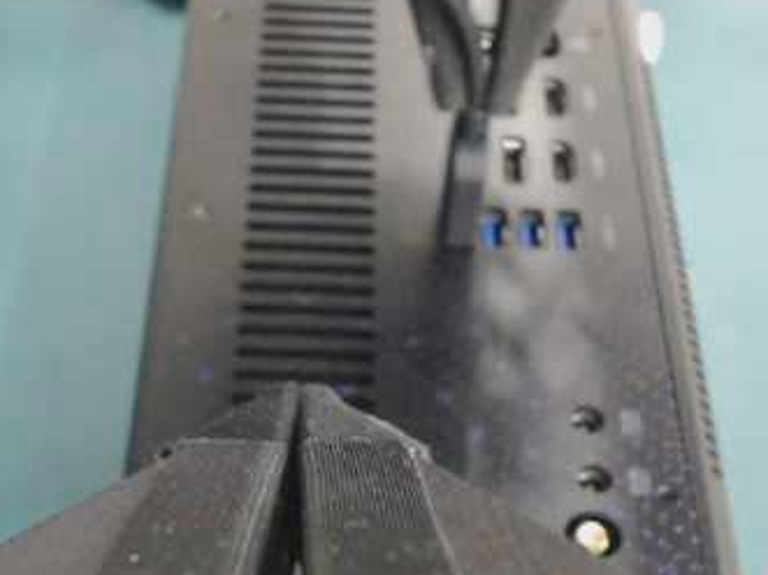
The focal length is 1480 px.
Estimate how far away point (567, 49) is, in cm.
38.6
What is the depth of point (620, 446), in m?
0.303
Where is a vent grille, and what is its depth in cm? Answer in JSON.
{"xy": [307, 286], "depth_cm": 32.9}
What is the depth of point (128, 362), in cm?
56.8
